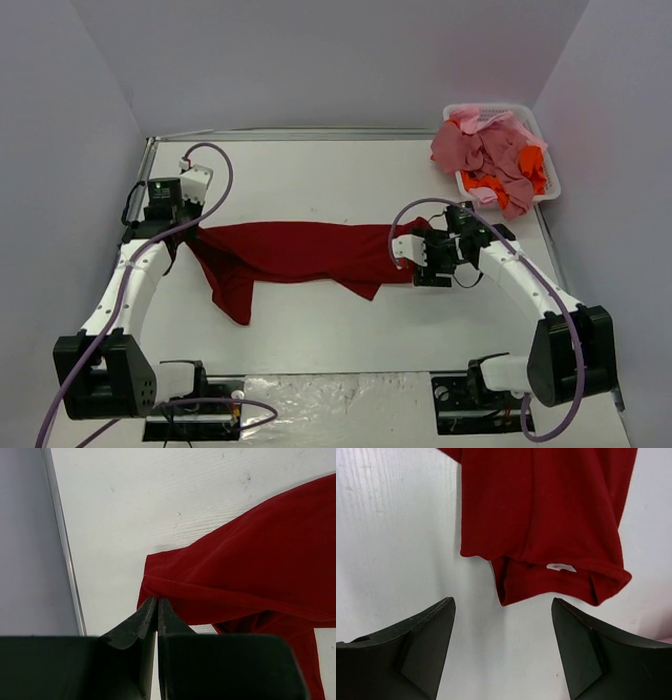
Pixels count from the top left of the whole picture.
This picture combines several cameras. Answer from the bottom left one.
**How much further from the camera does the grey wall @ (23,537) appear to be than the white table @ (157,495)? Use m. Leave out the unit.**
0.053

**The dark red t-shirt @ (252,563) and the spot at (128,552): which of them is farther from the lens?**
spot at (128,552)

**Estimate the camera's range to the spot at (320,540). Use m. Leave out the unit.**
0.212

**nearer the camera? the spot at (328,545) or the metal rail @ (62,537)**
spot at (328,545)

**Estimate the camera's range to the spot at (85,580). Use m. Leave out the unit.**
0.343

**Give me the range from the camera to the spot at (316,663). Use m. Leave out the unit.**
0.242

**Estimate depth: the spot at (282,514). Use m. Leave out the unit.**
0.215

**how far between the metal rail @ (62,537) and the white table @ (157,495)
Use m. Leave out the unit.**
0.189

